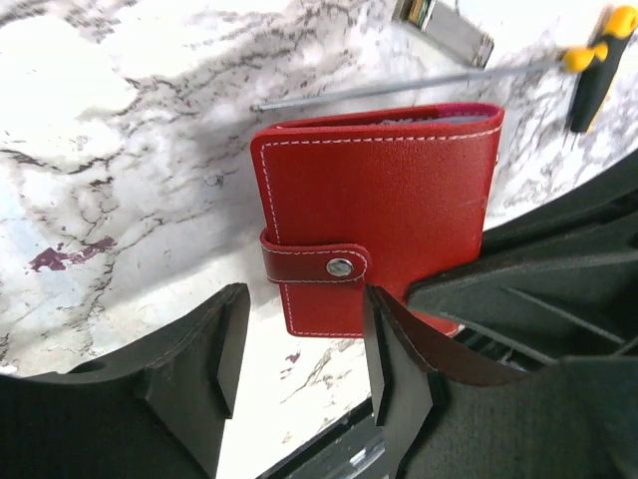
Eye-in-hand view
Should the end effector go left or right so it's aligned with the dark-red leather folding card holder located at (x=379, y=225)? Right.
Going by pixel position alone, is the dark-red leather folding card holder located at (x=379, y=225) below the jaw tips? No.
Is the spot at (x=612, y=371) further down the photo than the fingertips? Yes.
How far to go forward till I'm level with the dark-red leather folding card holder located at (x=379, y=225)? 1.1 centimetres.
